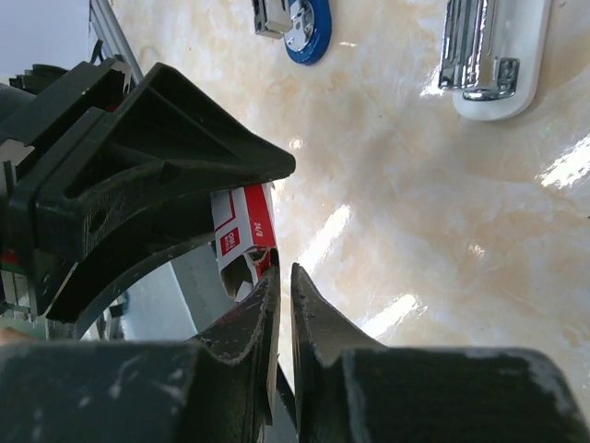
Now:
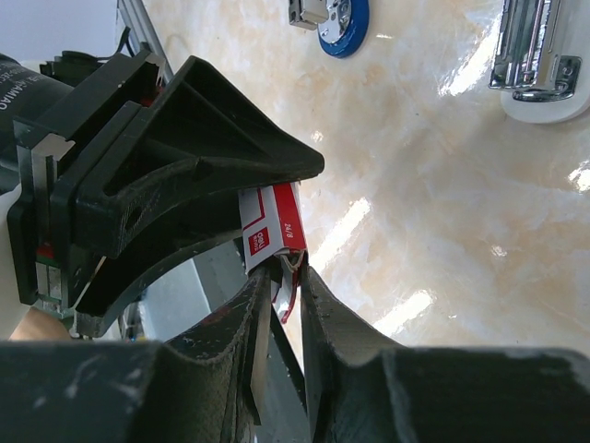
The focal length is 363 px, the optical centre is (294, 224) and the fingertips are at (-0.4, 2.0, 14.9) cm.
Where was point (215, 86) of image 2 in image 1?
[181, 91]
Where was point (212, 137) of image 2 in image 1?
[181, 142]
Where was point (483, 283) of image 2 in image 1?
[448, 275]
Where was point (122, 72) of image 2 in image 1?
[86, 79]
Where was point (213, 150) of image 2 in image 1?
[181, 154]
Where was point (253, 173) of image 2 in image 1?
[222, 175]
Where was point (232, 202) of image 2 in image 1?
[206, 205]
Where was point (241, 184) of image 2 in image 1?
[211, 186]
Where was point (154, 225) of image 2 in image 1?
[124, 229]
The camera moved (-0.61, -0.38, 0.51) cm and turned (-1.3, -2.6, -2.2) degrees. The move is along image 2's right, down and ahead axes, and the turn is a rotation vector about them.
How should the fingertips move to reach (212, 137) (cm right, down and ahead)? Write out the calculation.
In image 1: (181, 142)
Lens distortion: small, but the shift is too small to rely on once the turn is undone
Depth by eye: about 15.1 cm
Right of the camera = (x - centre x) * depth / focal length = (212 - 294) * 15.1 / 363 = -3.4 cm
Down from the camera = (y - centre y) * depth / focal length = (137 - 224) * 15.1 / 363 = -3.6 cm
From the fingertips = (right, down, depth) - fingertips = (-3.4, -3.6, 15.1) - (-0.4, 2.0, 14.9) = (-3.0, -5.6, 0.2) cm
Would closing now pinch that exact spot? no
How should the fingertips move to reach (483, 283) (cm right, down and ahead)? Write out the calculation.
In image 1: (448, 275)
Lens distortion: small
Without the rotation = (448, 275) rotated by (1.3, 2.6, 2.2) degrees = (465, 274)
Shift in x = 465 - 483 = -18 px
Pixels from centre = 465 - 294 = 171 px
Depth = (focal length * move right - pixels from centre * move ahead) / shift = (363 * (-0.61) - 171 * 0.51) / (-18) = (-221.43 - 87.21) / (-18) = -308.64 / (-18) = 17.1 cm
Right of the camera = (x - centre x) * depth / focal length = (483 - 294) * 17.1 / 363 = 8.9 cm
Down from the camera = (y - centre y) * depth / focal length = (283 - 224) * 17.1 / 363 = 2.8 cm
From the fingertips = (right, down, depth) - fingertips = (8.9, 2.8, 17.1) - (-0.4, 2.0, 14.9) = (9.3, 0.8, 2.2) cm
Would closing now pinch that exact spot? no
